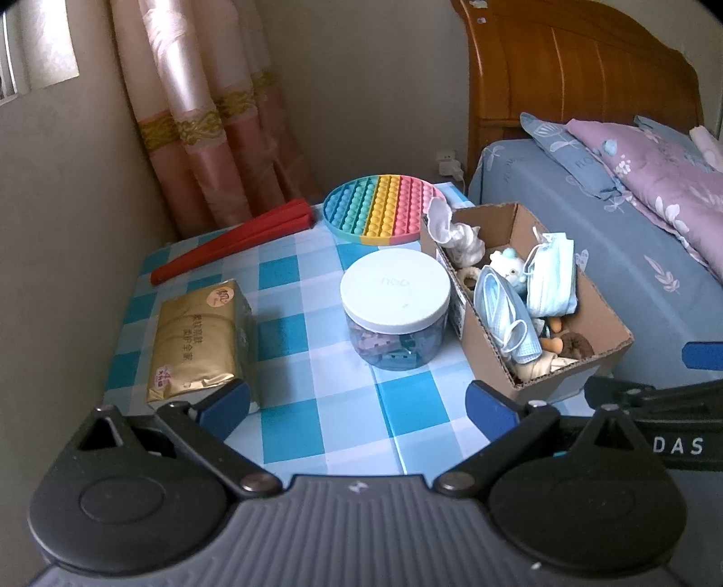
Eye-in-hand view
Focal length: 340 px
depth from camera for the jar near (x=395, y=311)
(Unit: cm) Use a full sentence. The jar near (x=395, y=311) has a depth from the camera of 25.7 cm.
What's the camera depth reading for the table near (x=406, y=406) (cm)? Use a full sentence. From where the picture was taken, the table near (x=406, y=406) is about 27.0 cm away.
At what distance from the camera does the spot at pixel (x=500, y=454) appear (cm)? Use a full sentence. The range from the camera to the spot at pixel (x=500, y=454) is 6.5 cm.
Tell me the distance from the camera to the spot at pixel (x=263, y=432). (Unit: cm) Use a full sentence. The photo places the spot at pixel (x=263, y=432) at a depth of 26.6 cm.
Q: distance between the jar near (x=395, y=311) and the table near (x=406, y=406) (cm)? Use a full sentence. In the real scene, the jar near (x=395, y=311) and the table near (x=406, y=406) are separated by 8.2 cm, point to point.
